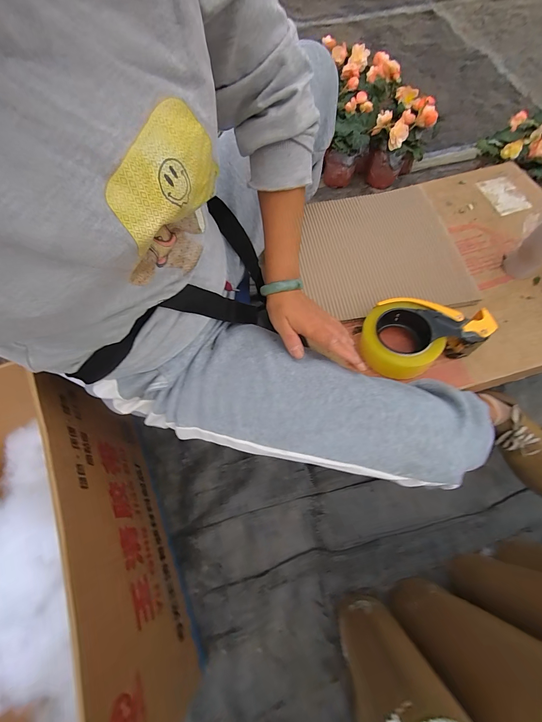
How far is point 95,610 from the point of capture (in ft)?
0.965

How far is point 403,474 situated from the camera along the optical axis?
0.297 m

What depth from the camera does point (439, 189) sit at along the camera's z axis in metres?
0.601

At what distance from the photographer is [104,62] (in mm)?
143

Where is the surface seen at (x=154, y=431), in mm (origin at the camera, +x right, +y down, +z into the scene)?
(-257, 155, 637)

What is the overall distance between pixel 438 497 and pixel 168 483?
54.7 cm

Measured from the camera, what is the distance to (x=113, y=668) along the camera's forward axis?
11.31 inches

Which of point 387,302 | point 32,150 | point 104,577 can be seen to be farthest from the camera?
point 387,302

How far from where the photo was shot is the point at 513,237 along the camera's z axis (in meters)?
0.538

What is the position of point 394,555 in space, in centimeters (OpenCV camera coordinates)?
(22.7, 35.6, 53.1)

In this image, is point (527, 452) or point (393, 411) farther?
point (527, 452)

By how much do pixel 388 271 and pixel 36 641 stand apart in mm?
845

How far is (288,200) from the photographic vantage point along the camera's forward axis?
317 millimetres

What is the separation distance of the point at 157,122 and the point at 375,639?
1.784ft

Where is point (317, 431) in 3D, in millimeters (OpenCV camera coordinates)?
(49, 75, 309)

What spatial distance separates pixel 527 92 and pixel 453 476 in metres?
1.584

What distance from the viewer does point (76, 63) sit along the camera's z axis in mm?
135

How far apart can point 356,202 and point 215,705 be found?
3.396 ft

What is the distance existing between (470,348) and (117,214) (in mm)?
455

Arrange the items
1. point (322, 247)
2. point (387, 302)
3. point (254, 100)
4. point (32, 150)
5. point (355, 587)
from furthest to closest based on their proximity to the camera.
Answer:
point (322, 247), point (355, 587), point (387, 302), point (254, 100), point (32, 150)

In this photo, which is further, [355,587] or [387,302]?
[355,587]

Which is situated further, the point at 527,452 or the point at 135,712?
the point at 527,452

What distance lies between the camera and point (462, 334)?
39.9cm
